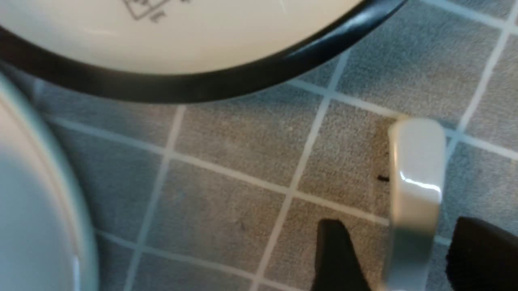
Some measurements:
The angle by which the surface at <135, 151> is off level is 0°.
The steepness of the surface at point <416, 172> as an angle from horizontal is 9°.
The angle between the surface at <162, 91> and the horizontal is 19°.
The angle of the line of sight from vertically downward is 14°.
